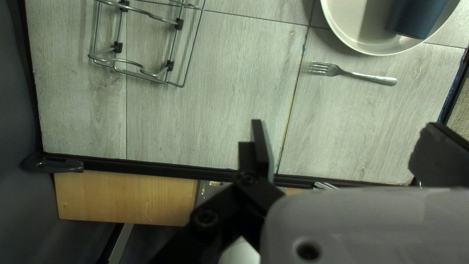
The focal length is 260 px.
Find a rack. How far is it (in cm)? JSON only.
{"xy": [158, 77], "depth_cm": 47.4}
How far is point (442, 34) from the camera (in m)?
0.474
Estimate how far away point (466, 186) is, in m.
0.110
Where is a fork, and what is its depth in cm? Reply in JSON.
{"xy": [326, 69], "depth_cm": 48.4}
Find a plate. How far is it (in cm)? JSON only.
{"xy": [355, 17], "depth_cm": 45.1}
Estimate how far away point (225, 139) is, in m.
0.525
